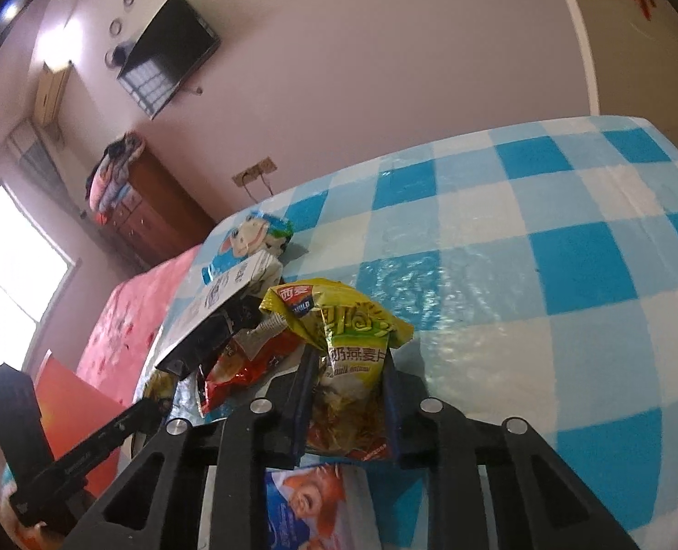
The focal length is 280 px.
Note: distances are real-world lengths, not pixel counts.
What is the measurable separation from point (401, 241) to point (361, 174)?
119mm

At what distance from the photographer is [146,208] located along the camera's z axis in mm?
1594

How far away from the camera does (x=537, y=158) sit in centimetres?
16.8

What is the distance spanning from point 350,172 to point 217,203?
1857mm

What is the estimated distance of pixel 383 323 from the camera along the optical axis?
0.11 m

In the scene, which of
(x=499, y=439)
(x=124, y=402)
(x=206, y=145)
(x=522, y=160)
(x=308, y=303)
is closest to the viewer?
(x=499, y=439)

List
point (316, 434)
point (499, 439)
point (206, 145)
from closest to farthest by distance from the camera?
point (499, 439) < point (316, 434) < point (206, 145)

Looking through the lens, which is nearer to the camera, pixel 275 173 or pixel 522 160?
pixel 522 160

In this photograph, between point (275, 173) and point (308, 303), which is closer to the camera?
point (308, 303)

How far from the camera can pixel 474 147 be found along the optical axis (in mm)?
214

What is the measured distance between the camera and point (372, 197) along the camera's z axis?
0.24 m

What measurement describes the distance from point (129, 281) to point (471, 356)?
1478 millimetres

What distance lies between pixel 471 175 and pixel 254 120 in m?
1.41

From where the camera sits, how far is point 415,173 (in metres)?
0.23

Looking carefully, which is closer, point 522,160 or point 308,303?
point 308,303

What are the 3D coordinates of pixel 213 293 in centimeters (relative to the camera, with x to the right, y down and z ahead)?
(-9.2, 1.3, 19.2)

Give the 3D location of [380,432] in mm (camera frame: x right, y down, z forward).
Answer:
(15, 58, 93)

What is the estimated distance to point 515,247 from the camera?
0.459 feet

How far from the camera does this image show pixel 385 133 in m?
1.19

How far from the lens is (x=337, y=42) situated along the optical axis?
2.829 ft

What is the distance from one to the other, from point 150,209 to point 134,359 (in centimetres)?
143.2

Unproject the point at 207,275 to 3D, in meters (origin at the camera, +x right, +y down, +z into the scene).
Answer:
(-0.134, -0.001, 0.267)

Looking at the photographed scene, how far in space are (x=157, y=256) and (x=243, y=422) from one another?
257.3 cm
